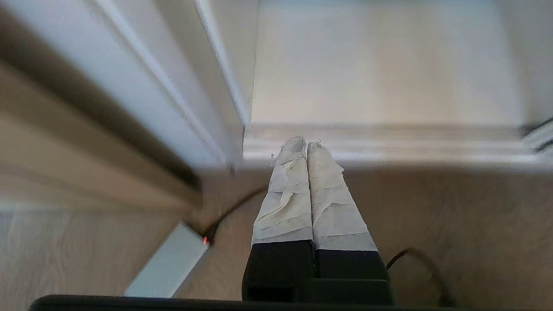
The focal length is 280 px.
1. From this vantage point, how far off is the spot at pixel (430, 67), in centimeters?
82.8cm
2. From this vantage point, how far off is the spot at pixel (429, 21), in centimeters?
88.6cm
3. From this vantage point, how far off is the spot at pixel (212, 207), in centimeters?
79.3cm
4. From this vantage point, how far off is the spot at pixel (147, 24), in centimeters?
31.6cm
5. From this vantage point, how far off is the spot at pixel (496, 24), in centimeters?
87.5cm
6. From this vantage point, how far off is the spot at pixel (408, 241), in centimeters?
74.0cm
